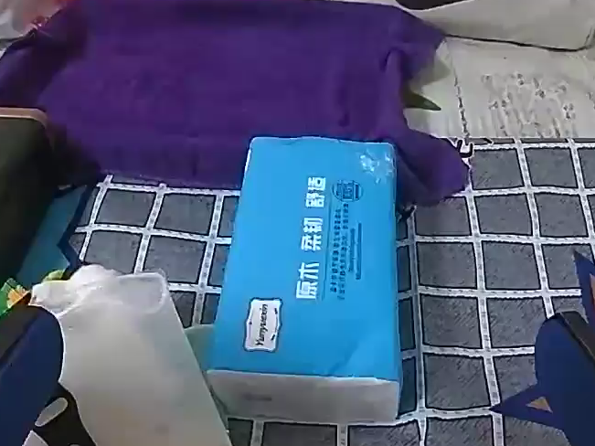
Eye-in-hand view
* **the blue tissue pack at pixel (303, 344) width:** 0.084 meters
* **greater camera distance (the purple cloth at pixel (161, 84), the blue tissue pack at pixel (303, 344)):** the purple cloth
